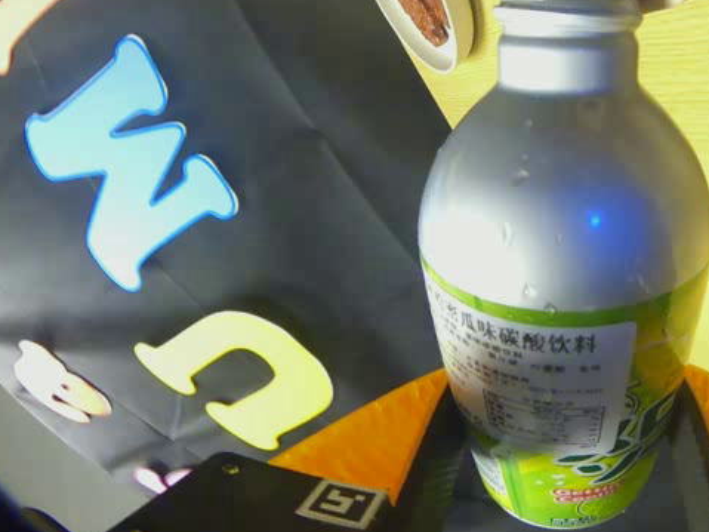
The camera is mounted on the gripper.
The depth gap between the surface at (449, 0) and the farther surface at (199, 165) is 0.381 meters.
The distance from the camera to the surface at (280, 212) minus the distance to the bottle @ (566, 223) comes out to 0.675 meters.
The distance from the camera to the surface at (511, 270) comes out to 0.076 meters.
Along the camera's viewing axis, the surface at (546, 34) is 0.067 meters out.
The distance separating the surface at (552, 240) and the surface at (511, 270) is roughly 0.009 meters.
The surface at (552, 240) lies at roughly 0.071 meters from the camera.
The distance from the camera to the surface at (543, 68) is 0.071 meters.
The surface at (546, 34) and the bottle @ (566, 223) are 0.037 meters apart.
